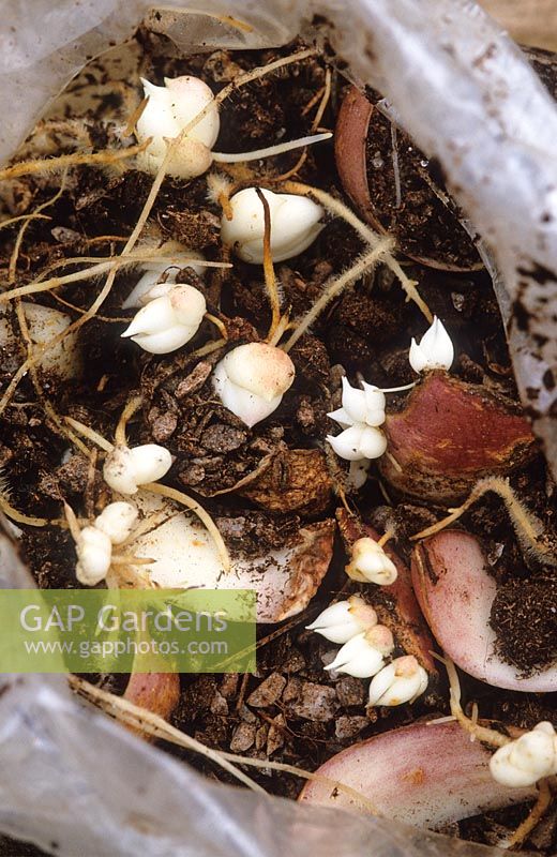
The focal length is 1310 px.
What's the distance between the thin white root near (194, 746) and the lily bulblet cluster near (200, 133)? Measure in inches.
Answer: From the thin white root near (194, 746) to the lily bulblet cluster near (200, 133) it is 3.6 inches.
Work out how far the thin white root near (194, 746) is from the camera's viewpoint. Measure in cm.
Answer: The thin white root near (194, 746) lies at roughly 18.5 centimetres from the camera.
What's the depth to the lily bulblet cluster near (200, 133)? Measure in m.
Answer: In this image, the depth of the lily bulblet cluster near (200, 133) is roughly 0.200 metres.
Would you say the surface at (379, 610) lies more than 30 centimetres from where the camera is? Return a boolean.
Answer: False
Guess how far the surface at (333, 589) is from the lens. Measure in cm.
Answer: The range from the camera to the surface at (333, 589) is 20.4 centimetres.
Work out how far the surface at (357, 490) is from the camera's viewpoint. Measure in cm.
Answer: Relative to the camera, the surface at (357, 490) sits at a depth of 20.8 centimetres.
